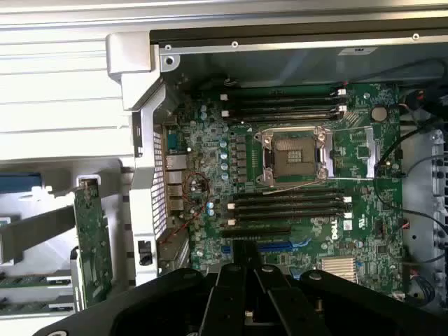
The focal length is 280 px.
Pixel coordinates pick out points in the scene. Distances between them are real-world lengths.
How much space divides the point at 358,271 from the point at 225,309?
0.352 metres

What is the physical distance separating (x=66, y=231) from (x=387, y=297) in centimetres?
39.3

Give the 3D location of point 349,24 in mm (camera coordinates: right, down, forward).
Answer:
(95, -111, 207)

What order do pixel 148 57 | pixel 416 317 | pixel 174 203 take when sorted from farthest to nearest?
pixel 174 203
pixel 148 57
pixel 416 317

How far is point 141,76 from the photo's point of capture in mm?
209

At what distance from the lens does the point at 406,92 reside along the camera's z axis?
1.164 ft

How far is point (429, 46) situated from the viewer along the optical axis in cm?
22.0

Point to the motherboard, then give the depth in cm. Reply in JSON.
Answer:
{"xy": [350, 231], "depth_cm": 36.4}

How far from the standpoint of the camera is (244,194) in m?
0.358

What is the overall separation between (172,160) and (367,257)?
11.27 inches

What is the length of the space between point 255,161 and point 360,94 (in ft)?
0.538

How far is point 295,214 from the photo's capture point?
360 millimetres

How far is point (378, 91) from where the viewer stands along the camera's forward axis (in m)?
0.357

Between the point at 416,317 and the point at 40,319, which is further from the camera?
the point at 40,319

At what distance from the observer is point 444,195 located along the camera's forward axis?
0.347 meters

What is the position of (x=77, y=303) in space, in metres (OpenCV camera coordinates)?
(-0.163, 0.148, 0.304)

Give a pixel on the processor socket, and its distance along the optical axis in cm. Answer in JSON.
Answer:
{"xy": [294, 156], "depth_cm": 35.8}

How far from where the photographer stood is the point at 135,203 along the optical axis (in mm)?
209

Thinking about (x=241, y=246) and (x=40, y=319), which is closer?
(x=241, y=246)
